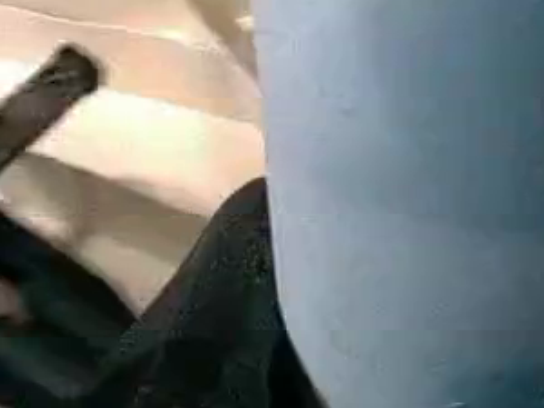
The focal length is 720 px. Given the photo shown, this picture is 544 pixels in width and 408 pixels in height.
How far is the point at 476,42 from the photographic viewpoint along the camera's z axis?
45 millimetres

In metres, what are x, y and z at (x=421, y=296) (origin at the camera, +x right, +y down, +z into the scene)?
(0.012, 0.008, 0.058)

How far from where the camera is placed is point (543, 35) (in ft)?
0.14

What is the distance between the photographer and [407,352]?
2.44 inches

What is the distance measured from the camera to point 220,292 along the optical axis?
0.07 m

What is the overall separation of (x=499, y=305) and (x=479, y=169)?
1.3 centimetres

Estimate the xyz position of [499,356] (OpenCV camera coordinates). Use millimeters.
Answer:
(19, 13, 59)

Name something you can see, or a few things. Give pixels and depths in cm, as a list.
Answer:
- leg (534, 118): 4.7 cm

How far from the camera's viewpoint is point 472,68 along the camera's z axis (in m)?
0.05

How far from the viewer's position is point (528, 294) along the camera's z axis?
0.181 feet

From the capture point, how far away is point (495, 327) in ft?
0.19

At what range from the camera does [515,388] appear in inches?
2.40
